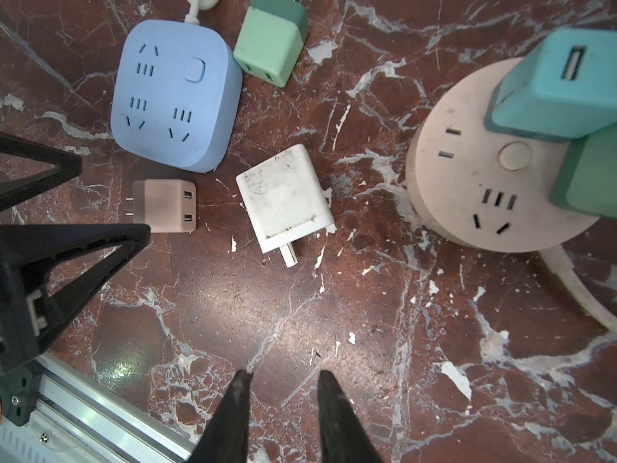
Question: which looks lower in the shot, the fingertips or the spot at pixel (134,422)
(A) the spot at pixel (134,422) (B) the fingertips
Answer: (A)

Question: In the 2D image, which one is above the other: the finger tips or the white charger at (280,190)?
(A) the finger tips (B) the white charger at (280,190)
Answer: (B)

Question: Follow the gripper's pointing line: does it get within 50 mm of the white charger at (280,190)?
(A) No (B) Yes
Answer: (B)

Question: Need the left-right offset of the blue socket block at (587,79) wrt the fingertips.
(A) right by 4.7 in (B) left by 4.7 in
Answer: (A)

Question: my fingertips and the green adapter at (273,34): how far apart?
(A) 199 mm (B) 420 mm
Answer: (A)

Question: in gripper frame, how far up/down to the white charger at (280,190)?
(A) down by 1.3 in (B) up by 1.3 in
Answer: (B)

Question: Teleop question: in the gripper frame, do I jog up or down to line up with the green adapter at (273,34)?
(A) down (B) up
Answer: (B)

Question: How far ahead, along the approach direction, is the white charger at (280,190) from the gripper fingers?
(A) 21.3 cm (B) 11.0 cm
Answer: (B)

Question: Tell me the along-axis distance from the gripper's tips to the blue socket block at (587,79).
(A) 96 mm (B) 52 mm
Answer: (B)

